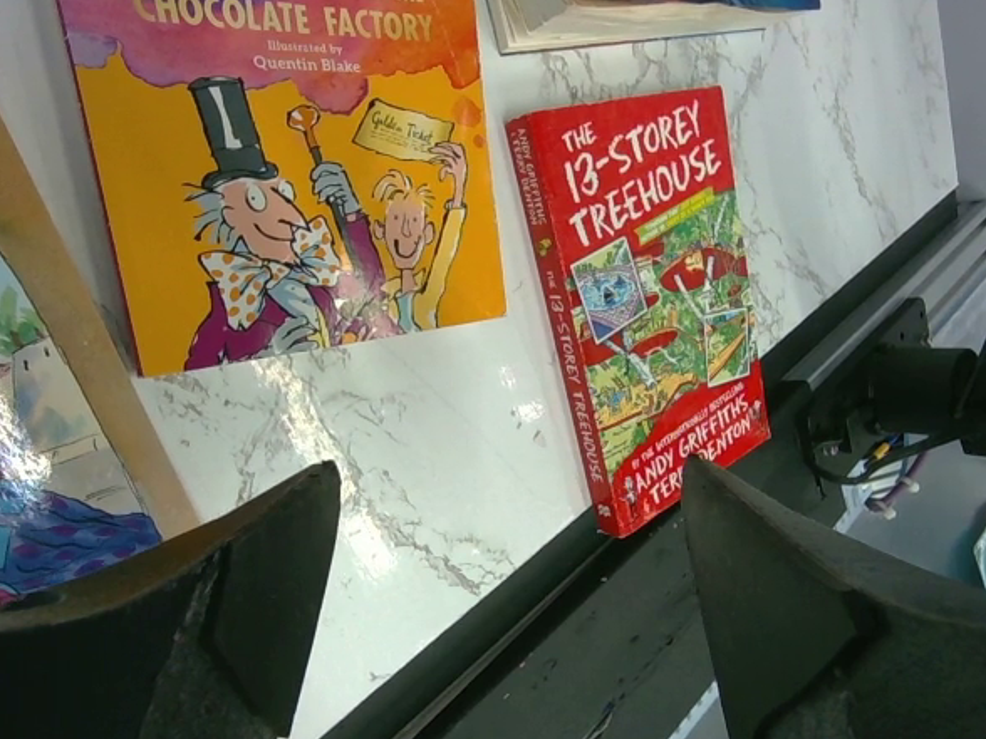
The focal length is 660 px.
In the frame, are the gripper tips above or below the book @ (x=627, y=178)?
below

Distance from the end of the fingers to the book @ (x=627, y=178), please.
7.9 inches

